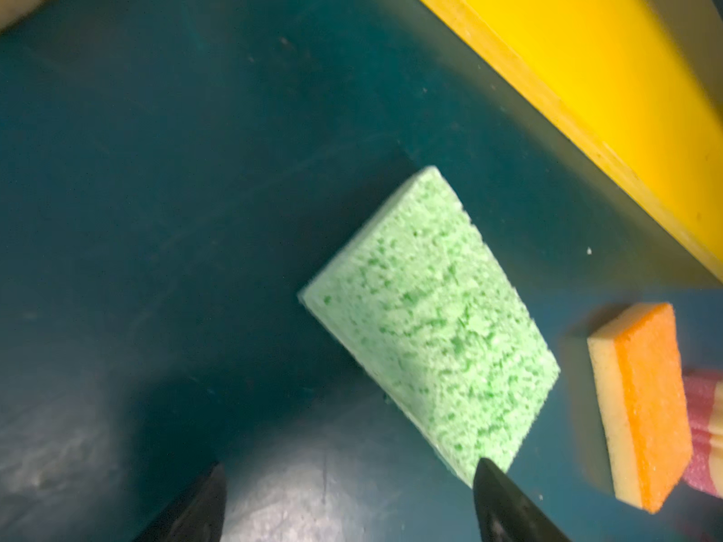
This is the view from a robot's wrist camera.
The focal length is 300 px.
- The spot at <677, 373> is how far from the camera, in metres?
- 0.219 metres
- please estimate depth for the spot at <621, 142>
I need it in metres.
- 0.216 metres
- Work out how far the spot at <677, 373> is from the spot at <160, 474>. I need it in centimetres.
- 31.4 centimetres
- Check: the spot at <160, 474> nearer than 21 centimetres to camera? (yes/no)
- yes
